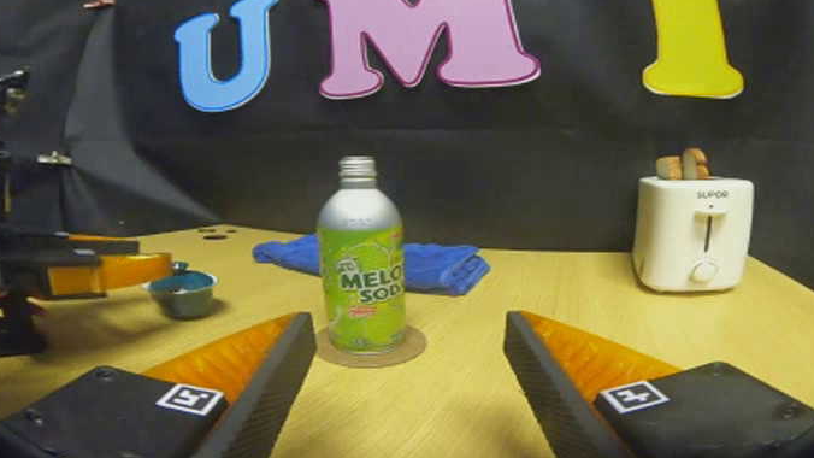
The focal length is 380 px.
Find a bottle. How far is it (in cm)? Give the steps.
Pixel: (360, 216)
Edge pixels: (320, 257), (401, 253)
Size in the image = √((401 - 320)² + (257 - 253)²) = 81 px
Real size ≈ 5.9 cm
Depth = focal length · real size / size in the image = 380 · 5.9 / 81 = 27.7 cm
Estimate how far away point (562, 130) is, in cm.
52.8
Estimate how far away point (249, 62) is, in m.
0.68
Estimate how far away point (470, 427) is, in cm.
18.0
